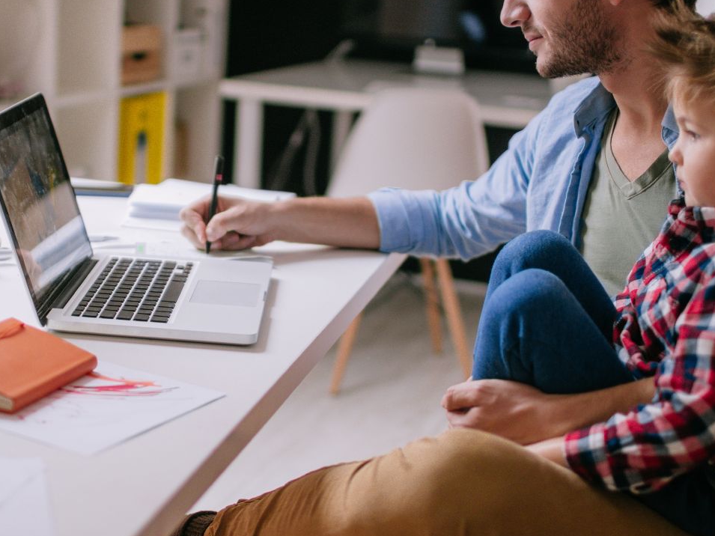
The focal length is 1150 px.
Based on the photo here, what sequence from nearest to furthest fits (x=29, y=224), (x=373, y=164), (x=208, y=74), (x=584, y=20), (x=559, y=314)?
(x=559, y=314), (x=29, y=224), (x=584, y=20), (x=373, y=164), (x=208, y=74)

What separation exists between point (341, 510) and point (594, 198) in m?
0.74

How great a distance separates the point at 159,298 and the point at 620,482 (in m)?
0.60

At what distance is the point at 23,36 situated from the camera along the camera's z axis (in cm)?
300

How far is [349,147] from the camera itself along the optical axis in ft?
10.4

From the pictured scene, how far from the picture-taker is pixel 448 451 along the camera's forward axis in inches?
40.0

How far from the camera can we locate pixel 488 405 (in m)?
1.17

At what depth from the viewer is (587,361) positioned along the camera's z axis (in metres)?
1.15

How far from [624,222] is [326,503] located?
689mm

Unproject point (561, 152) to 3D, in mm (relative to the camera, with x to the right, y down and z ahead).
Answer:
(287, -163, 1668)

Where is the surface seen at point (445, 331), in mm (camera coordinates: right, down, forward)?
(283, 205, 3768)

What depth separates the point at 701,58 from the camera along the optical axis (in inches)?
44.8

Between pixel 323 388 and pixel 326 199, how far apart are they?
1.43 m

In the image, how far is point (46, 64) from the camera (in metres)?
2.97

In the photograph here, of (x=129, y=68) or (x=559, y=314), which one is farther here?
(x=129, y=68)

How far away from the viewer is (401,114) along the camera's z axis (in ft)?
10.2

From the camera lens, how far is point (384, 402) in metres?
3.05

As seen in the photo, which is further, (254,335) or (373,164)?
(373,164)

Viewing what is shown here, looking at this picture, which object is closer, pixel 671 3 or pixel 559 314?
pixel 559 314

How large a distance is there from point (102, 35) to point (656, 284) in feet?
7.97

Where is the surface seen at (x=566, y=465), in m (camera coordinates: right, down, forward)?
(0.19, 0.19, 1.10)

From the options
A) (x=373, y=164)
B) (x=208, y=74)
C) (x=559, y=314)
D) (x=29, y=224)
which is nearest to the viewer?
(x=559, y=314)

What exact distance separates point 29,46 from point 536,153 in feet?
5.81
